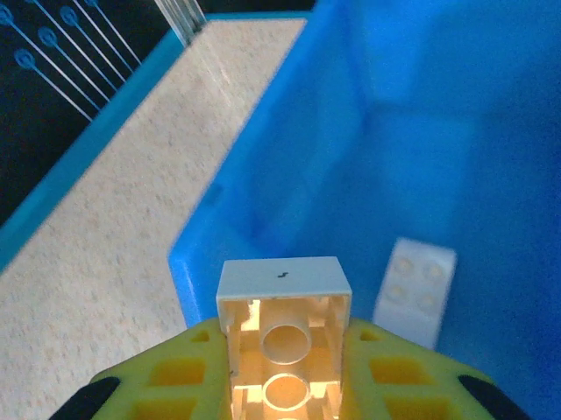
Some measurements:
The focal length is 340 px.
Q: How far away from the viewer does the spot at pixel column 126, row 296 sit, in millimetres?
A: 275 millimetres from the camera.
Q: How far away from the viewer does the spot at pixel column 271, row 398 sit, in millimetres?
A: 82 millimetres from the camera.
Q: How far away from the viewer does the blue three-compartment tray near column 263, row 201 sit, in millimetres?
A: 167 millimetres from the camera.
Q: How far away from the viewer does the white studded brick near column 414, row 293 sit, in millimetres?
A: 180 millimetres from the camera.
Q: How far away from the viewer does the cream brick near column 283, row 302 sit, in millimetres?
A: 78 millimetres from the camera.
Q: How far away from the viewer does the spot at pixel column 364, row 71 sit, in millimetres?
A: 241 millimetres from the camera.
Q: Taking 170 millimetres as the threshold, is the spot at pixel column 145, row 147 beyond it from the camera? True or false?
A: true
